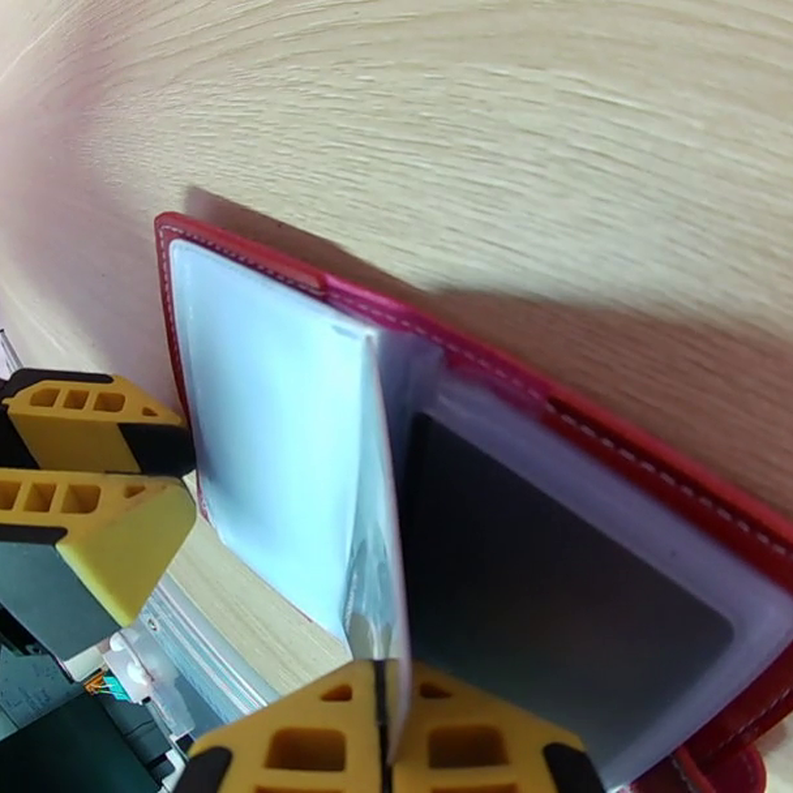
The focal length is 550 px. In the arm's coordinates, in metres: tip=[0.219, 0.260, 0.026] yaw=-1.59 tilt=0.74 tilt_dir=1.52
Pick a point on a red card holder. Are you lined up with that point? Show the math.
Red card holder: at (719, 758)
Where the gripper would land if lowered straight down: (436, 646)
Offset right in the picture ≈ 0.060 m
Offset up in the picture ≈ 0.003 m
Picture right, in the arm's axes = (cos(yaw), sin(yaw)) = (cos(-1.59), sin(-1.59)) = (-0.019, -1.000)
Picture up, in the arm's axes = (-sin(yaw), cos(yaw)) = (1.000, -0.019)
Move = offset right * picture right + offset up * picture up = 0.060 * (-0.019, -1.000) + 0.003 * (1.000, -0.019) = (0.002, -0.060) m
New position = tip + move = (0.219, 0.260) + (0.002, -0.060) = (0.221, 0.200) m
Length of the move = sqrt(0.002^2 + (-0.060)^2) = 0.060 m
Lined up (within 0.02 m)? 0.060 >= 0.02, so no
